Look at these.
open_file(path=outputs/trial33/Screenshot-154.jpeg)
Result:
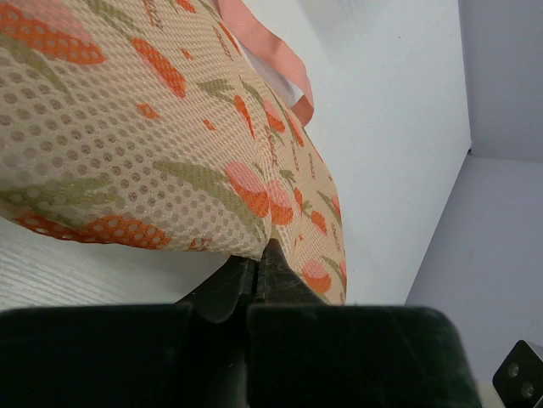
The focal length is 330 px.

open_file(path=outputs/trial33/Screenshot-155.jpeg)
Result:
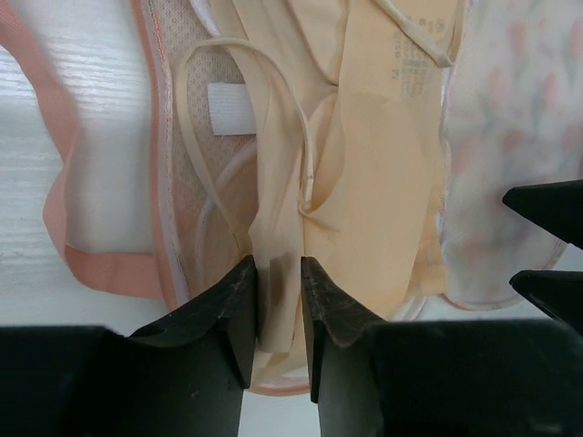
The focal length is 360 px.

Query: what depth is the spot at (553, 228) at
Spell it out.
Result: twenty-six centimetres
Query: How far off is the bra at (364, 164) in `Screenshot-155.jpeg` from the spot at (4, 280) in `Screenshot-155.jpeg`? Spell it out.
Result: seventeen centimetres
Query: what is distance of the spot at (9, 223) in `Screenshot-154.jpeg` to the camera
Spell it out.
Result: sixteen centimetres
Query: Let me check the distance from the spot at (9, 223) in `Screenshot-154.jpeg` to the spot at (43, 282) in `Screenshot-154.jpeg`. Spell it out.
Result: four centimetres
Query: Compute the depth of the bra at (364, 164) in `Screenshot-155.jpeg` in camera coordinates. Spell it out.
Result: seventeen centimetres
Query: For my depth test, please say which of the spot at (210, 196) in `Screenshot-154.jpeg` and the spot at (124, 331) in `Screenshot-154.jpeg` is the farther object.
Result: the spot at (210, 196) in `Screenshot-154.jpeg`
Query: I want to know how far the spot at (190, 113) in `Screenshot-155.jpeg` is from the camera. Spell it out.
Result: sixteen centimetres
